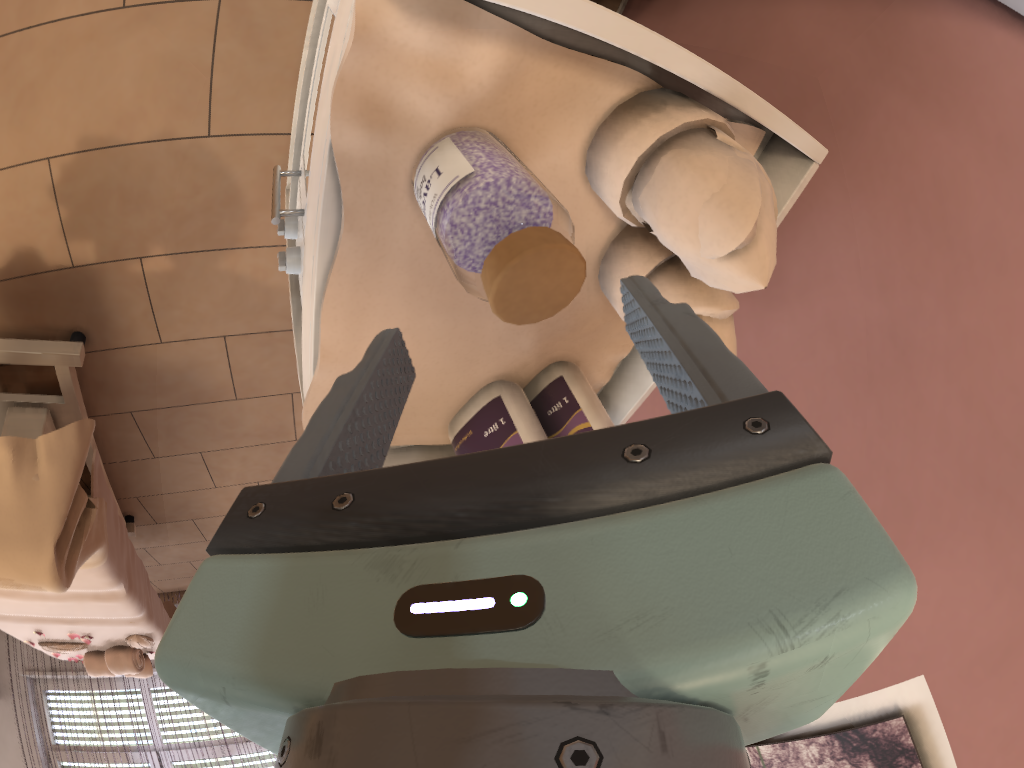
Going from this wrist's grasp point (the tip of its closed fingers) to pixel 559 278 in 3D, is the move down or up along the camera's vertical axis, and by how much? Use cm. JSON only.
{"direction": "up", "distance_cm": 2.7}

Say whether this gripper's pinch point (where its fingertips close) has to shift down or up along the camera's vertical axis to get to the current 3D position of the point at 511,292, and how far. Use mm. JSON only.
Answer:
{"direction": "up", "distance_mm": 19}

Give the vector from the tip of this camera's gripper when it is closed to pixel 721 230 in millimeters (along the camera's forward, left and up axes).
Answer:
(37, -115, 62)

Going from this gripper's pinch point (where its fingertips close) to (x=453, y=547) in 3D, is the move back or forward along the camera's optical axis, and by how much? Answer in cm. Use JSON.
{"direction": "back", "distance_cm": 12.5}

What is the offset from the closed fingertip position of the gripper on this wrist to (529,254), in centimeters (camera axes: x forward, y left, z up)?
(0.7, -0.7, 3.3)

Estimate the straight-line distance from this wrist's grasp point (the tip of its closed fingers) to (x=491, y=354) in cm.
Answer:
26.7

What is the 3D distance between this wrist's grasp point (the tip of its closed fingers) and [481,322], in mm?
226

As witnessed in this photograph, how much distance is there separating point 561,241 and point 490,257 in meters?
0.034

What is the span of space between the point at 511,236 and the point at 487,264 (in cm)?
1.7

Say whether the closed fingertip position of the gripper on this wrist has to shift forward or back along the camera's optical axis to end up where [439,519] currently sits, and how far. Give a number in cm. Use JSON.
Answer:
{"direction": "back", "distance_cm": 11.9}

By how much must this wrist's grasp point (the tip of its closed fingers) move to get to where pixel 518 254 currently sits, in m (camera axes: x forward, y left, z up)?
(0.007, -0.002, 0.033)

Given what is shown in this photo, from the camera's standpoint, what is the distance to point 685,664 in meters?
0.037

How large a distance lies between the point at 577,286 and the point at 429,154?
12.1 cm

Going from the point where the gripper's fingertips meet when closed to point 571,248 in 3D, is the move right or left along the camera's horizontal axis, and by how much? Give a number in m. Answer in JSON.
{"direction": "right", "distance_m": 0.027}

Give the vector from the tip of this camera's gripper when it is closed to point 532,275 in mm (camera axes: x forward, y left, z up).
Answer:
(18, -9, 27)

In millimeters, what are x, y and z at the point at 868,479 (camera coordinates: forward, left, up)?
(481, -494, -132)

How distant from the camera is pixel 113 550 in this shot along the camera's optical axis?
754mm

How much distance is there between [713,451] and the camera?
64mm

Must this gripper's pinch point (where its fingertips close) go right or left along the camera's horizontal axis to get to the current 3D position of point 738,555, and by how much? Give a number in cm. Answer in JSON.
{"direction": "right", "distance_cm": 2.6}

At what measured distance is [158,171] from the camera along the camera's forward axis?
691 millimetres
